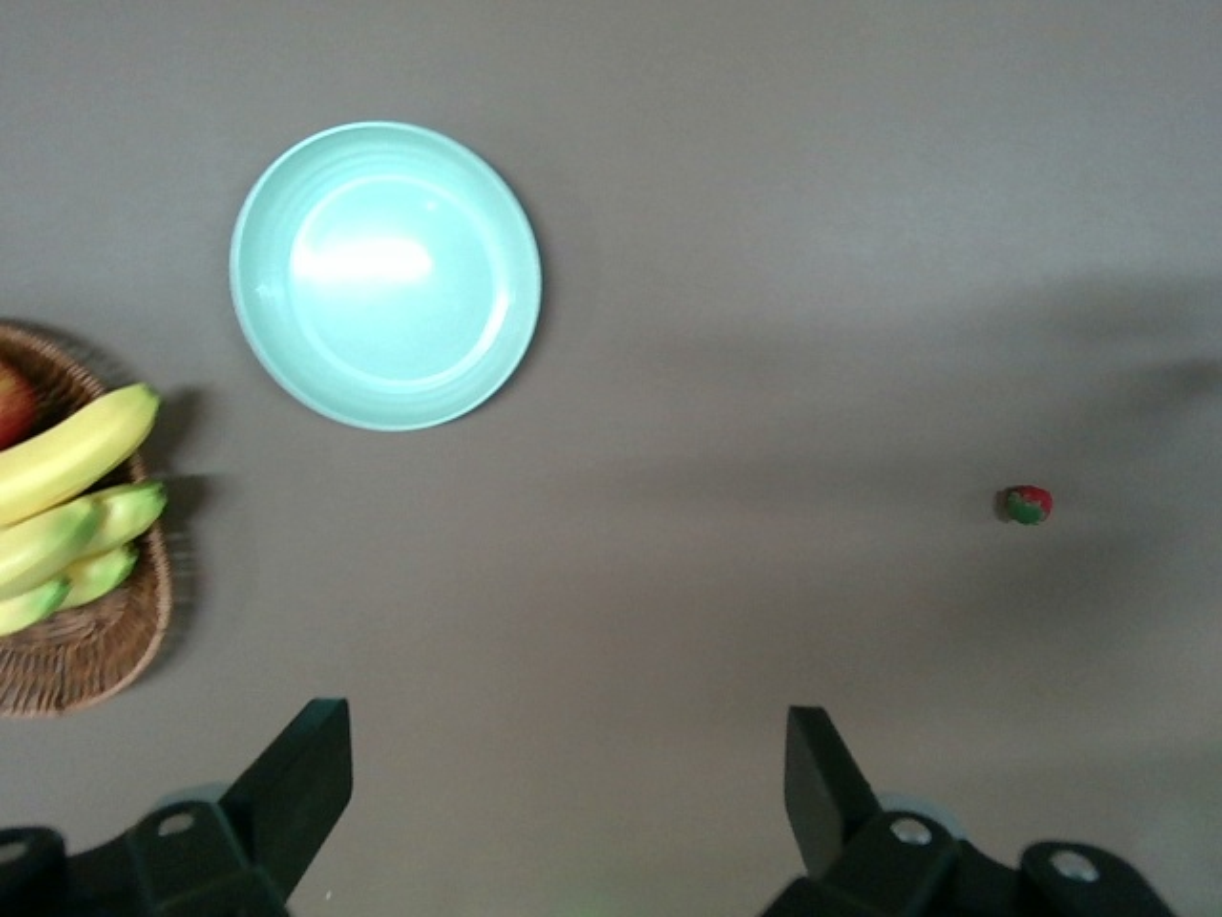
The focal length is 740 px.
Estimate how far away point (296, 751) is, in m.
0.125
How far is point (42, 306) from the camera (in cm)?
49.0
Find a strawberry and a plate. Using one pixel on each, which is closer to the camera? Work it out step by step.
Strawberry: at (1028, 503), depth ≈ 58.0 cm
Plate: at (386, 277), depth ≈ 50.5 cm
Compare the depths: 50.5 < 58.0
Answer: plate
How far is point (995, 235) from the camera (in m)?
0.552
